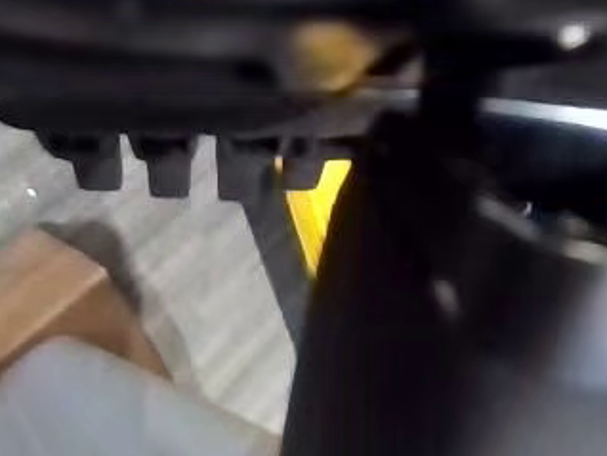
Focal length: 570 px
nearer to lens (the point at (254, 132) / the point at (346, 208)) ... The point at (346, 208)
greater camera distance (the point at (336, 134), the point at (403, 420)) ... The point at (336, 134)
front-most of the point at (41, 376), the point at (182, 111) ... The point at (182, 111)
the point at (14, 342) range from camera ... 0.497 metres
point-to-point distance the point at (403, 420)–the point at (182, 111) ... 0.043 metres
